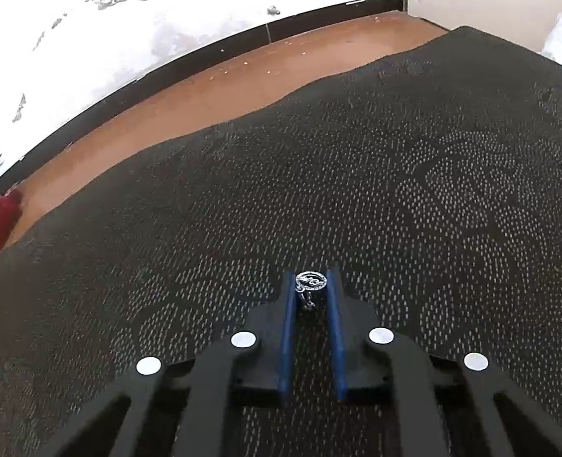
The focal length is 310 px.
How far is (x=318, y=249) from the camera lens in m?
0.140

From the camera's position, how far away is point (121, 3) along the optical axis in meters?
0.815

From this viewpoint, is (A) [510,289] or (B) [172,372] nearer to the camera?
(B) [172,372]

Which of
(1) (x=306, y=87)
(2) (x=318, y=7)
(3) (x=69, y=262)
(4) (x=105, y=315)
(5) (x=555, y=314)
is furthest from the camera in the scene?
(2) (x=318, y=7)

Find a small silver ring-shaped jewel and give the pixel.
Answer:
[311,280]

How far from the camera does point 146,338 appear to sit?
0.429 ft

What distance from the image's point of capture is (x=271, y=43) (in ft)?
3.998

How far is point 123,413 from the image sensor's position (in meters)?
0.059

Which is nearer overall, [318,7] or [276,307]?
[276,307]

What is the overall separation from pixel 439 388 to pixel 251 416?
0.244 feet

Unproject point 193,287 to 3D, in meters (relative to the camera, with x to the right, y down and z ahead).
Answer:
(-0.042, 0.029, 0.141)

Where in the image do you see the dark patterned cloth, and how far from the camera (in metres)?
(455, 189), 0.142 metres

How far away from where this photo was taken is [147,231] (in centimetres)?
16.6

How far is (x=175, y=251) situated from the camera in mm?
155

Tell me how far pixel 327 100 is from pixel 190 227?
12.8 cm

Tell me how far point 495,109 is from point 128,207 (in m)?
0.264

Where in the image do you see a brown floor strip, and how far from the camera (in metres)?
(256, 60), 1.155 metres

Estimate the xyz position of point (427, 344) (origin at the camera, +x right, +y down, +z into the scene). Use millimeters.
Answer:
(57, 48, 106)

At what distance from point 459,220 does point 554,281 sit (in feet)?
0.202

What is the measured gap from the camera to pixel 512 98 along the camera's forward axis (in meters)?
0.173
